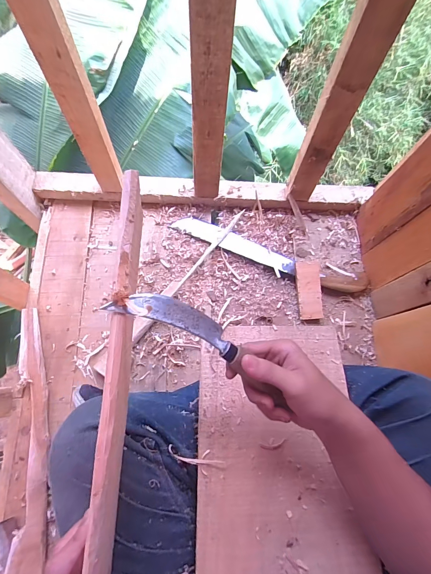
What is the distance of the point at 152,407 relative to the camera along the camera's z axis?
392 mm

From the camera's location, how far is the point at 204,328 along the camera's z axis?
272 mm

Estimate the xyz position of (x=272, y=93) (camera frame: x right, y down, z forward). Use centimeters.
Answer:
(26.2, -88.5, 135.2)

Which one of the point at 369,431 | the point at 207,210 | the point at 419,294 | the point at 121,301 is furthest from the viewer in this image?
the point at 207,210

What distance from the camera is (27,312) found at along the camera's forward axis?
57.5 cm

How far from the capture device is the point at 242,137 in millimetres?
1964

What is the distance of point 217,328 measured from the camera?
0.281 m

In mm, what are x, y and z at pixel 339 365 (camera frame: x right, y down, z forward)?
(174, 110, 416)

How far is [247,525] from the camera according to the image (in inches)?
13.03

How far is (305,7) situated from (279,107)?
122.2 cm

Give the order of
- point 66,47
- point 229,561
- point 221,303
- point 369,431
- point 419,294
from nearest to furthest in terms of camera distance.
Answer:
point 369,431, point 229,561, point 66,47, point 419,294, point 221,303

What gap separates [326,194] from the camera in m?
0.667

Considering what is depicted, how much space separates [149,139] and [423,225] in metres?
1.105

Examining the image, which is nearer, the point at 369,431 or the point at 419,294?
the point at 369,431

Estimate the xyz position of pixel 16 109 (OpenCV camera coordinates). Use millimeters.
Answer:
(-783, -701, 1167)

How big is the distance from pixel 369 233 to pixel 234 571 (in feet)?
1.980

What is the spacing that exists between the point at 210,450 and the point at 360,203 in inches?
23.41

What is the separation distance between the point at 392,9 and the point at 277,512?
0.585m

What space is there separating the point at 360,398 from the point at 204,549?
10.19 inches

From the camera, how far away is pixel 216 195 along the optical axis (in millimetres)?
638

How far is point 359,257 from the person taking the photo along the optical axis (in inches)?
25.95

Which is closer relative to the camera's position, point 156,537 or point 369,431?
point 369,431

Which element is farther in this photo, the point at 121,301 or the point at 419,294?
the point at 419,294
